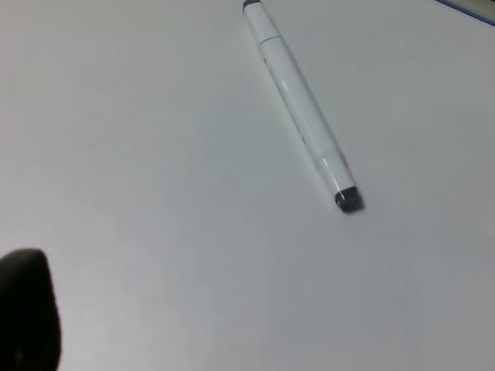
Question: In a list sorted by decreasing x-coordinate, would an object exactly at the image centre come after or before the pen at <323, 150>?
Answer: After.

Question: Sorting the image centre and the pen at <323, 150> by x descending, which comes first, the object or the centre?
Answer: The object.

